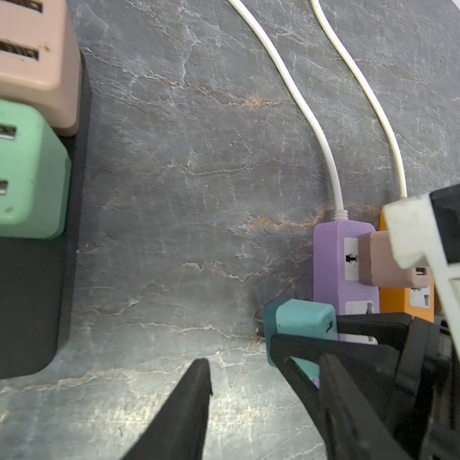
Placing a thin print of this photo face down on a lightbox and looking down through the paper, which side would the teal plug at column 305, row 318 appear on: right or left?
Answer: Left
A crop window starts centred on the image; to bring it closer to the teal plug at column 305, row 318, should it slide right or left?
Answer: Right
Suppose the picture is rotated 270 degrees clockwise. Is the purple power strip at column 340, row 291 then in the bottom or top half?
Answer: Top
